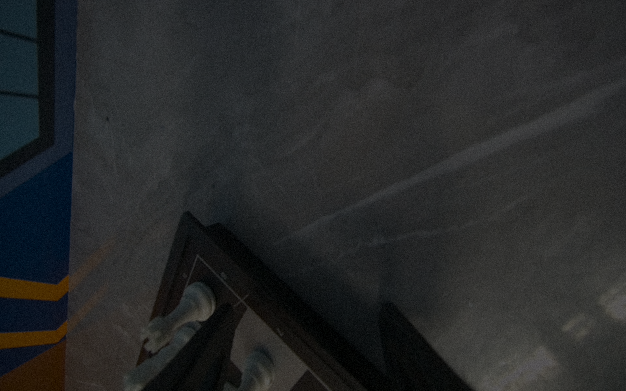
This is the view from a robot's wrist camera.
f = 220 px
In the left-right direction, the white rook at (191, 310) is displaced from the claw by 2 in left.
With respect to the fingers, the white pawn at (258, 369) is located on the left.
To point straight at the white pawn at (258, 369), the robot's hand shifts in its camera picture down.
